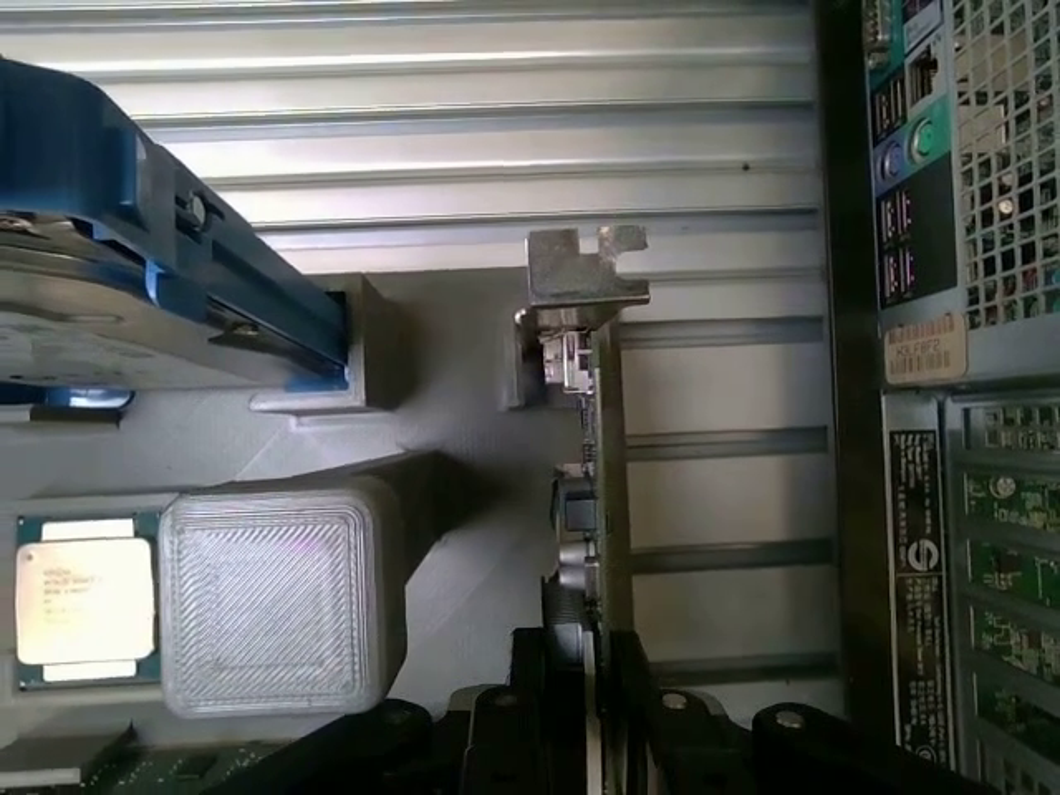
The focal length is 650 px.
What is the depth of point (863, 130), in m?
0.21
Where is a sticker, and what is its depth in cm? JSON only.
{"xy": [921, 351], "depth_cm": 19.0}
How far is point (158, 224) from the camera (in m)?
0.08
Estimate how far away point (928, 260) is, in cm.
18.6
